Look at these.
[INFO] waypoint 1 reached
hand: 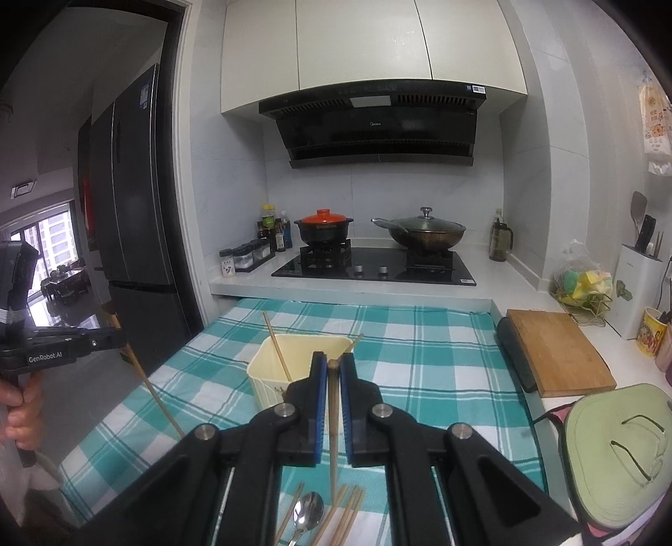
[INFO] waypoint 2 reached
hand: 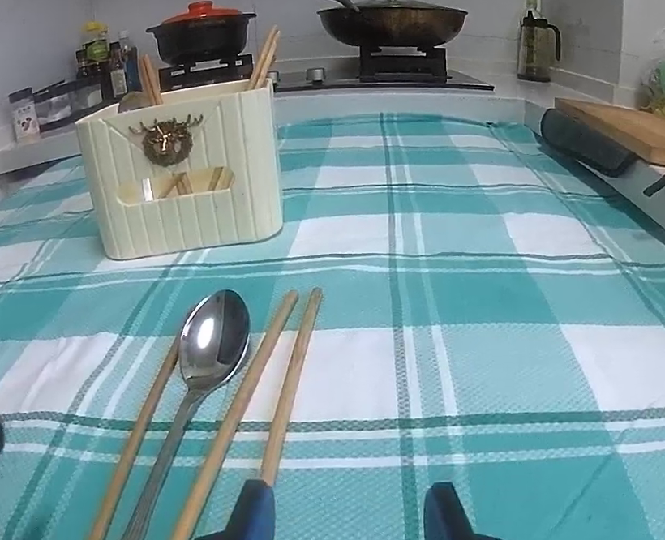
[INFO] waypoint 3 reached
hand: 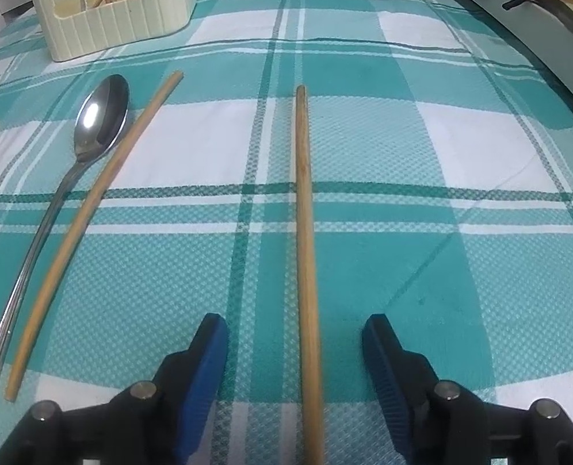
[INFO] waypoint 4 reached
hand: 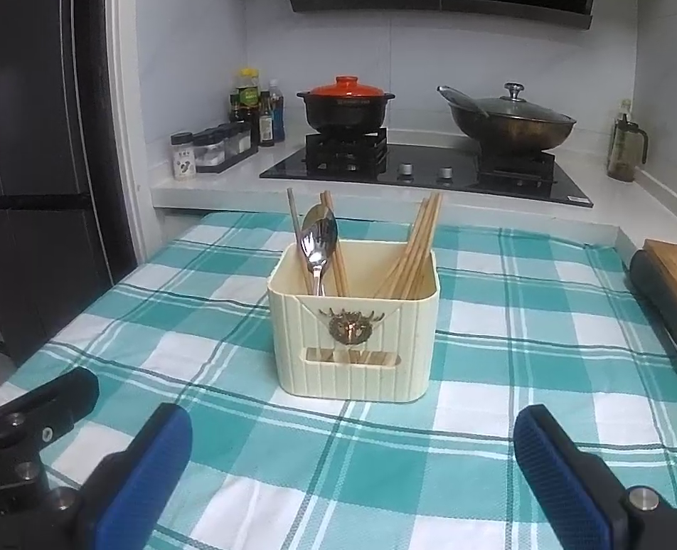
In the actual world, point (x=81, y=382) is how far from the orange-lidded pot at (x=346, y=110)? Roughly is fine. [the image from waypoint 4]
97 centimetres
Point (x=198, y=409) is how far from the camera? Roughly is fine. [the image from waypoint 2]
23 centimetres
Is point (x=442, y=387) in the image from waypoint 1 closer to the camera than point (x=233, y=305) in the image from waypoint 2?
no
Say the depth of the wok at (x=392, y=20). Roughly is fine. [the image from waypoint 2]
89 centimetres
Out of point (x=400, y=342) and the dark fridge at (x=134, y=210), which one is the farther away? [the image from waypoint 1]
the dark fridge at (x=134, y=210)
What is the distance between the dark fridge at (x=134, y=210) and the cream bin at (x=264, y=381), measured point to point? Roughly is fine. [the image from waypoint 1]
107 centimetres
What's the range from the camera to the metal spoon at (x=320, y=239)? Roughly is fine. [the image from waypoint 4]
46 centimetres
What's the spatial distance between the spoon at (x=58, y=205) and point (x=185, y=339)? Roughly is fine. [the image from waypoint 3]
11 centimetres
